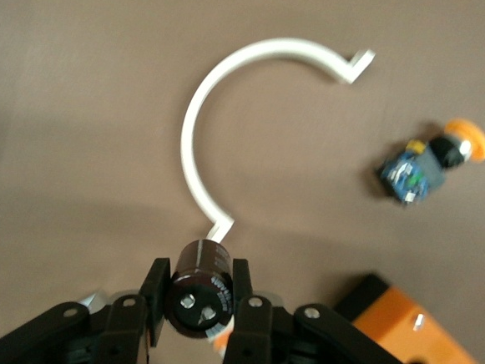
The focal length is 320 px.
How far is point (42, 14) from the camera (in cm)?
26.0
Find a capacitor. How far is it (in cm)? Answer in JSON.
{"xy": [205, 269], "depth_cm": 13.8}
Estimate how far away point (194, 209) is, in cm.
28.0
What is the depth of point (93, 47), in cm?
26.4
